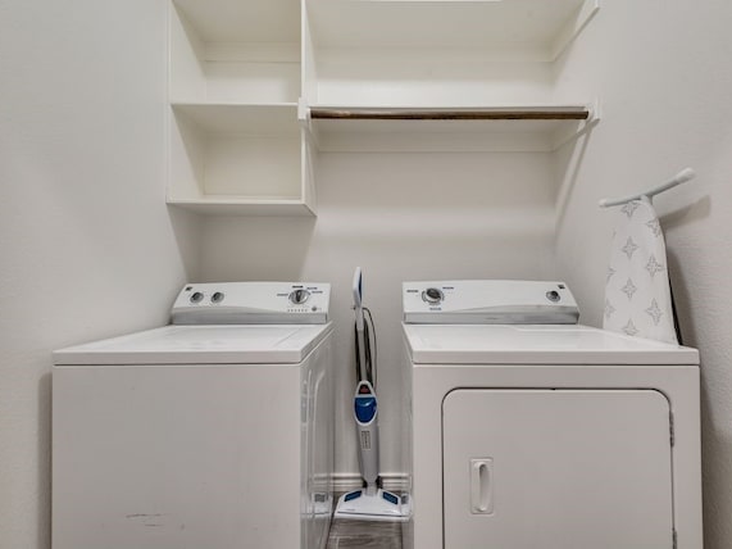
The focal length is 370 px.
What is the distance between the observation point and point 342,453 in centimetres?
184

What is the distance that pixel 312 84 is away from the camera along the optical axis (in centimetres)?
167

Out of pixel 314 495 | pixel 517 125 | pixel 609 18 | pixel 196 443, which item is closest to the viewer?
pixel 196 443

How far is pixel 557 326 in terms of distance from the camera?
1425 millimetres

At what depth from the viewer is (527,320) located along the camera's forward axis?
1.52m

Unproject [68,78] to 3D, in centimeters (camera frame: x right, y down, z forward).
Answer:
(-81, -53, 104)

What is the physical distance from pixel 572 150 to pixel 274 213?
4.66ft

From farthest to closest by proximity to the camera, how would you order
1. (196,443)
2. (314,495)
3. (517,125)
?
(517,125), (314,495), (196,443)

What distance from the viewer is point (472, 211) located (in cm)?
186

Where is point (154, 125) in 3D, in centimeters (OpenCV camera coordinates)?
(-82, -58, 147)

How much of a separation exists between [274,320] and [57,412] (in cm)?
79

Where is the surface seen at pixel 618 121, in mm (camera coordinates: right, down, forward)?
(914, -553, 1294)

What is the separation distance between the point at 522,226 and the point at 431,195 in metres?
0.49

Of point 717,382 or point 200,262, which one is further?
point 200,262

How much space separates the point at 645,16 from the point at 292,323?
1.64 m

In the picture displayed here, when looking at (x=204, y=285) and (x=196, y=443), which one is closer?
(x=196, y=443)

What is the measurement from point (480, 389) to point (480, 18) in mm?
1646

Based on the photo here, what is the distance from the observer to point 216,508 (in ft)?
2.82

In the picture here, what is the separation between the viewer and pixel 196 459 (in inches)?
34.0

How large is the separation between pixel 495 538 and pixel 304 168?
1398 millimetres

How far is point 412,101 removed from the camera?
1.87 m

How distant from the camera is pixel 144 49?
1.40 metres

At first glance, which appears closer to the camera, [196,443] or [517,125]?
[196,443]
